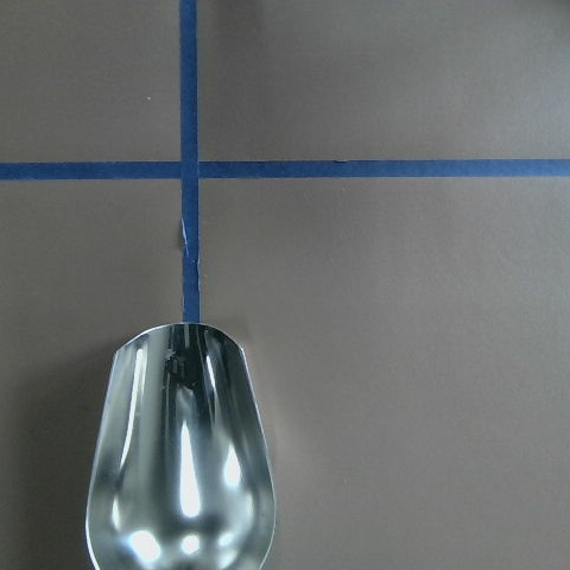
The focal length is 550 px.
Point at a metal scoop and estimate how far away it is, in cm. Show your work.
Location: (181, 499)
Opposite edges: (96, 446), (266, 446)
Apparent span = 266 - 96 = 170 px
Physical span ≈ 9.1 cm
Distance = focal length × physical span / apparent span = 550 × 9.1 / 170 = 29.4 cm
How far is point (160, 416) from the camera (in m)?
0.30
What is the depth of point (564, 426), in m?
0.33
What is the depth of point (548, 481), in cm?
33.2
